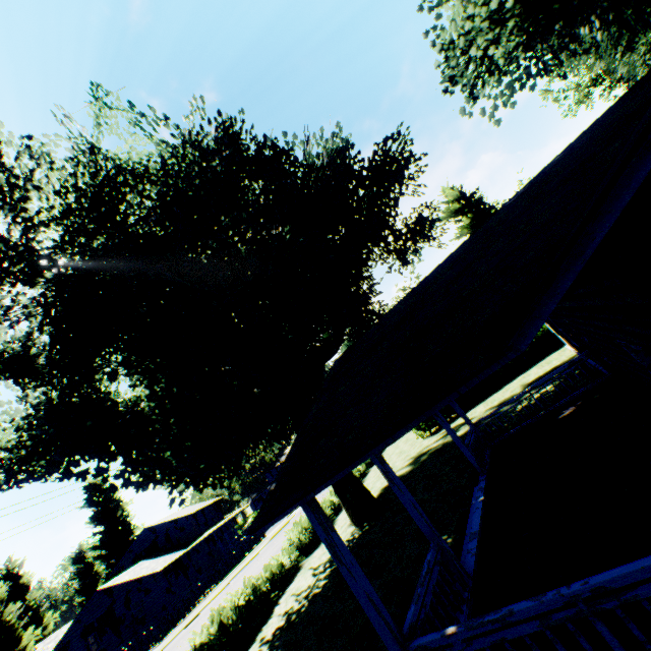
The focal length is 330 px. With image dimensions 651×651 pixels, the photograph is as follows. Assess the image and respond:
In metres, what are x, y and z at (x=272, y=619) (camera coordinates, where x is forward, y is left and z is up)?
(12.84, 2.11, -11.62)

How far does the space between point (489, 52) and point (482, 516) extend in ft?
51.7

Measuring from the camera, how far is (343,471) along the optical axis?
4.14m

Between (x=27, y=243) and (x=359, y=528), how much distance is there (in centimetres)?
1744

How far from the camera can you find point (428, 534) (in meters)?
6.66

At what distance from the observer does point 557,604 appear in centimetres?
355

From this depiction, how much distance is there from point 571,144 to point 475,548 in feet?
30.5

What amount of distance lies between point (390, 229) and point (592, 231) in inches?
771

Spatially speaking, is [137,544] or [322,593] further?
[137,544]

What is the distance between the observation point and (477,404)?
2319 centimetres

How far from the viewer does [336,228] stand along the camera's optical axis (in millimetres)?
18781

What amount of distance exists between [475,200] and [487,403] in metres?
28.8

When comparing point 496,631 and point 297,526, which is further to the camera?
point 297,526

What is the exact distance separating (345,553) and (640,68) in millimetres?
23542

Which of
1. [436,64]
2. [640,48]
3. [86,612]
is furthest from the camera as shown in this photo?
[86,612]

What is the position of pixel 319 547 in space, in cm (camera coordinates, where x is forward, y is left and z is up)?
(1769, 30, -1208)

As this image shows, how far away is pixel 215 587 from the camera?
30.3 metres

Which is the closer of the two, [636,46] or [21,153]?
[21,153]

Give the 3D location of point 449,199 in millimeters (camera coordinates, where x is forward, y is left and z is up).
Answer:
(40281, -15294, 15546)

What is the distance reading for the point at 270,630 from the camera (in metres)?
12.0

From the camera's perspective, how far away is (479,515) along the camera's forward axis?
8570mm

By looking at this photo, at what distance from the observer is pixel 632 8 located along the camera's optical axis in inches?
494

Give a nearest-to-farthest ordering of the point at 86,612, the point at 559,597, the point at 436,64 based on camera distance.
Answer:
1. the point at 559,597
2. the point at 436,64
3. the point at 86,612
